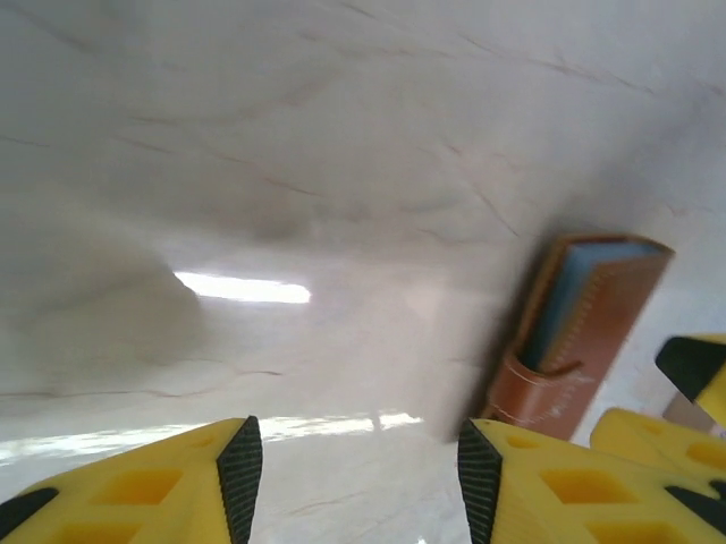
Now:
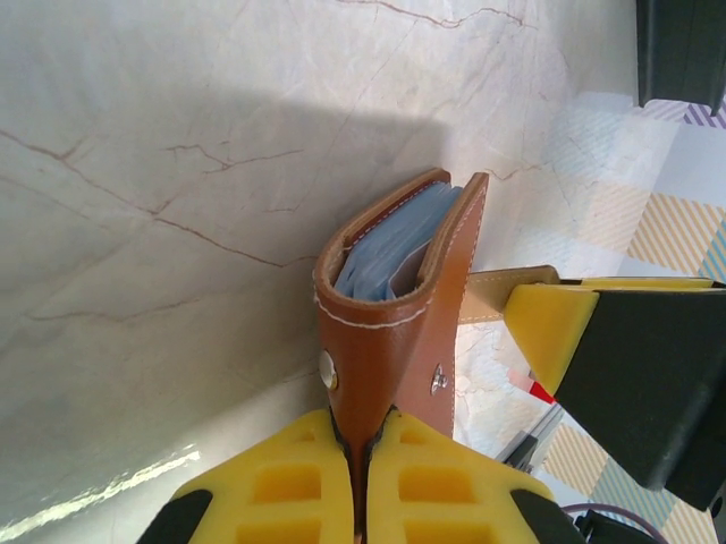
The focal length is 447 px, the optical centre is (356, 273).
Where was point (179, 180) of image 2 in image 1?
[492, 172]
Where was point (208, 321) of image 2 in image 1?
[475, 257]
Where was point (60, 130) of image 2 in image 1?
[461, 139]
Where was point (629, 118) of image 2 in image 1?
out of view
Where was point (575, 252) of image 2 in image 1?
out of view
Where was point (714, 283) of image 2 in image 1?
out of view
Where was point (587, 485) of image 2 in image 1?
out of view
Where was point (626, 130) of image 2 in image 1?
out of view
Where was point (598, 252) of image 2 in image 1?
out of view
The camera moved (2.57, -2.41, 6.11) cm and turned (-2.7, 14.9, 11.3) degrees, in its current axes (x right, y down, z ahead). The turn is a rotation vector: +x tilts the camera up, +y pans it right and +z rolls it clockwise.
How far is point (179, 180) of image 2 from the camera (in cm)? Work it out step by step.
Match in image 1: (492, 172)
Lens distortion: small
With the camera's turn undone = (492, 172) rotated by (2.7, -14.9, -11.3) degrees = (350, 141)
Shift in x = 350 − 179 = 171 px
Pixels from centre = 350 − 356 = -6 px
Depth = (focal length × move right − pixels from centre × move ahead) / shift = (447 × 2.57 − (-6) × 6.11) / 171 = (1148.79 − (-36.66)) / 171 = 1185.45 / 171 = 6.9 cm
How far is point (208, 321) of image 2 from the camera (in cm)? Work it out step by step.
Match in image 1: (475, 257)
Lens distortion: small
With the camera's turn undone = (475, 257) rotated by (2.7, -14.9, -11.3) degrees = (350, 226)
Shift in x = 350 − 208 = 142 px
Pixels from centre = 350 − 356 = -6 px
Depth = (focal length × move right − pixels from centre × move ahead) / shift = (447 × 2.57 − (-6) × 6.11) / 142 = (1148.79 − (-36.66)) / 142 = 1185.45 / 142 = 8.3 cm
